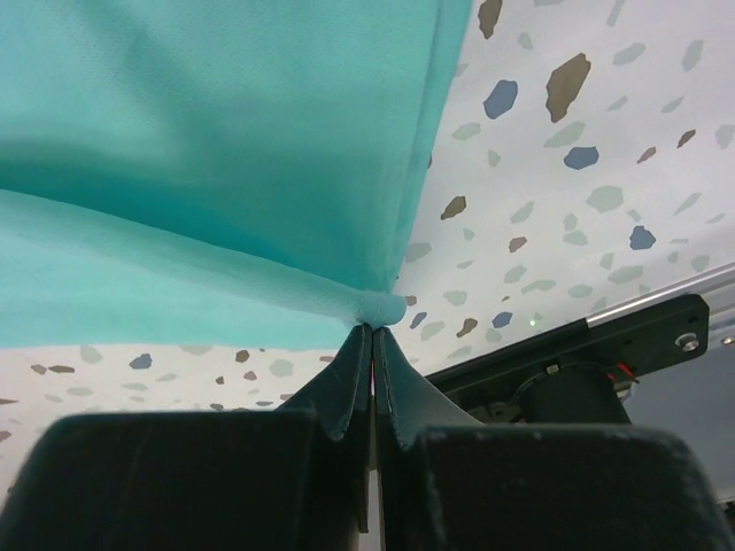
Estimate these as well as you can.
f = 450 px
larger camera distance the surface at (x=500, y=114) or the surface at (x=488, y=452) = surface at (x=500, y=114)
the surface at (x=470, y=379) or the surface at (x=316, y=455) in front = surface at (x=316, y=455)
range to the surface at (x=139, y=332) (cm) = 25.3
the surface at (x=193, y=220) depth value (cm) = 19.9
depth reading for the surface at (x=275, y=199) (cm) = 19.5
